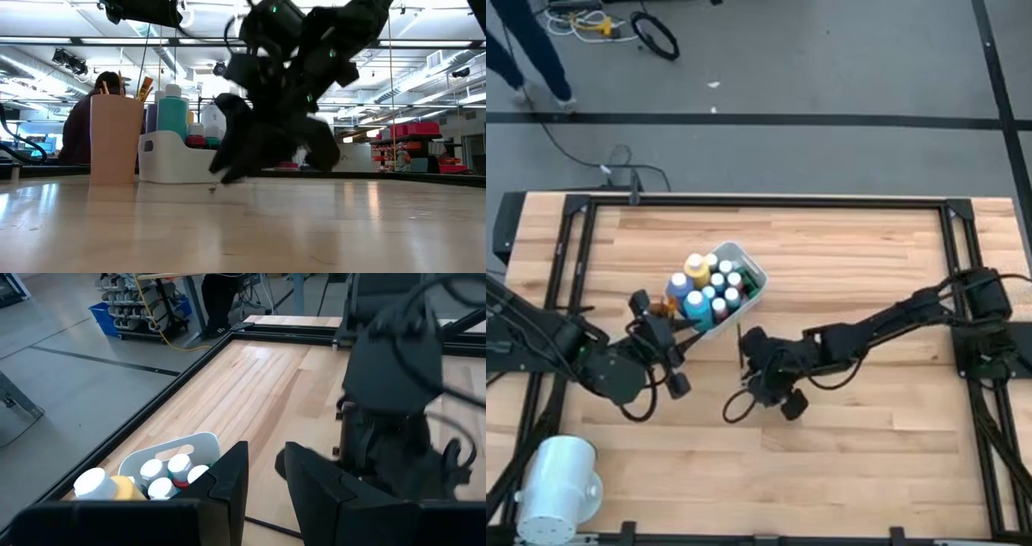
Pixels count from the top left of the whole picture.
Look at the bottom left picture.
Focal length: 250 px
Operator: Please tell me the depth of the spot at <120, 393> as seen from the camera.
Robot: About 2336 mm.
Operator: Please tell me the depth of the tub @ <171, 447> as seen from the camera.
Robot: About 354 mm.
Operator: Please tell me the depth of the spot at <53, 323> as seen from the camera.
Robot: About 4270 mm.
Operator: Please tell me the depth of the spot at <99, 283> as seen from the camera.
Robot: About 2907 mm.
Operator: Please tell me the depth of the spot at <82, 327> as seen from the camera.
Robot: About 4044 mm.
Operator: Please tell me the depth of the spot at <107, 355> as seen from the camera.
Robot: About 3064 mm.
